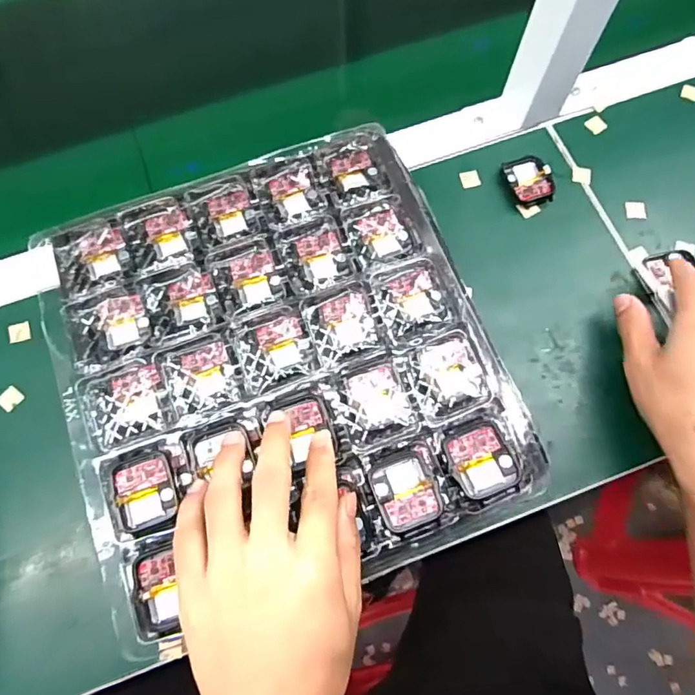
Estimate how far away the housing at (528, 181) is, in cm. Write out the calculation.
Edges: (522, 158), (536, 205)
Actual span ≈ 4.3 cm
Span in pixels = √((536 - 522)² + (205 - 158)²) = 49 px
Focal length ≈ 510 px
Distance from the camera = focal length · actual span / span in pixels = 510 · 4.3 / 49 = 44.8 cm
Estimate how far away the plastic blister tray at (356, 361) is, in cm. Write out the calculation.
Edges: (92, 544), (516, 384)
Actual span ≈ 30.1 cm
Span in pixels = √((516 - 92)² + (544 - 384)²) = 453 px
Distance from the camera = focal length · actual span / span in pixels = 510 · 30.1 / 453 = 33.9 cm
